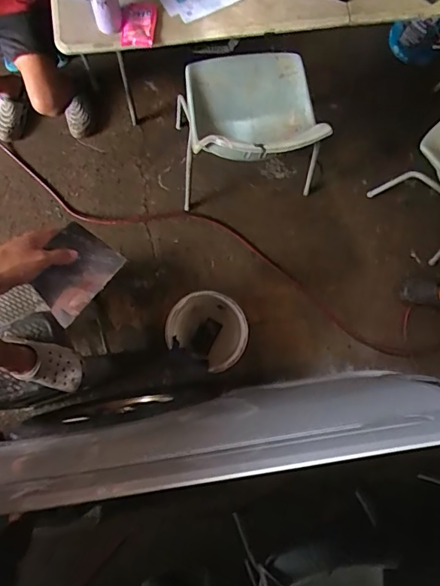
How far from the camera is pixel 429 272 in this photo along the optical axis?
2.146 metres

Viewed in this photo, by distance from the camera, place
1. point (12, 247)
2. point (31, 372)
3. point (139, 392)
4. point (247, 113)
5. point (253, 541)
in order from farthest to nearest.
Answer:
point (139, 392) > point (247, 113) > point (31, 372) > point (253, 541) > point (12, 247)

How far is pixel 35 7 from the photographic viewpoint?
151.4cm

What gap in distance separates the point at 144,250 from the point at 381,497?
1.347m

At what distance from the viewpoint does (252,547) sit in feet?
3.402

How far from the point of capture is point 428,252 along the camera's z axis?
2.108 metres

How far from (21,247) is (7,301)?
3.977 feet

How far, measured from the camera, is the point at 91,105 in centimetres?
204.7

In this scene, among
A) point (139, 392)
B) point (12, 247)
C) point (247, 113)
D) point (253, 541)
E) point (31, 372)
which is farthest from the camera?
point (139, 392)

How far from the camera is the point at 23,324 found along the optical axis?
1390 millimetres

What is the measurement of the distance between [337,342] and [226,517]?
113.2 centimetres

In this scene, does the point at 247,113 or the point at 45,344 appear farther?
the point at 247,113

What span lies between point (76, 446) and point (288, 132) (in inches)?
49.08

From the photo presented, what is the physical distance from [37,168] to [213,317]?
1015 millimetres

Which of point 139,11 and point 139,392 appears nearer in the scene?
point 139,11

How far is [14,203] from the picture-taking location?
6.560 feet

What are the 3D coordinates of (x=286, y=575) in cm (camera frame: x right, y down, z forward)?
(13.8, 58.4, 100.3)

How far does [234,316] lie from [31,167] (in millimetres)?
1102

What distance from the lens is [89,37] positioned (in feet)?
4.425

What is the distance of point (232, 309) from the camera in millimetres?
1793

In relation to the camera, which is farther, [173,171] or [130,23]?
[173,171]

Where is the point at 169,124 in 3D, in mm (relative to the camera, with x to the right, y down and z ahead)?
(-226, -756, 2059)

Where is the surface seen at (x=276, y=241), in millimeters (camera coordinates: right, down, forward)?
(243, -225, 2019)
